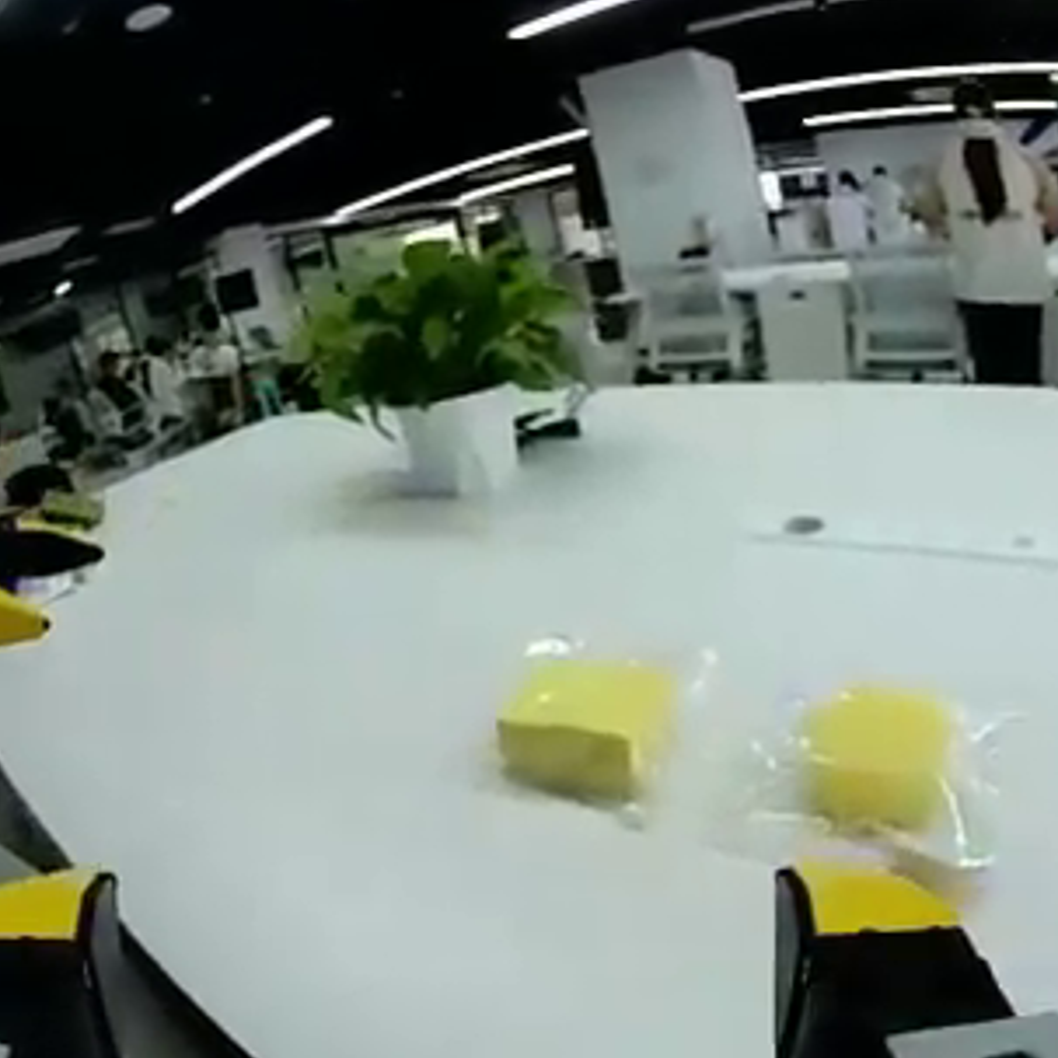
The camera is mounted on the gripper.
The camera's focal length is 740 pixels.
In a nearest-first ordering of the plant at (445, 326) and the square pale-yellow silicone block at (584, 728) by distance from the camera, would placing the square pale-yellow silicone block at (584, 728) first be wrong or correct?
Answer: Correct
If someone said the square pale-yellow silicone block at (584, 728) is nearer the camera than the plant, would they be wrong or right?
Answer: Right
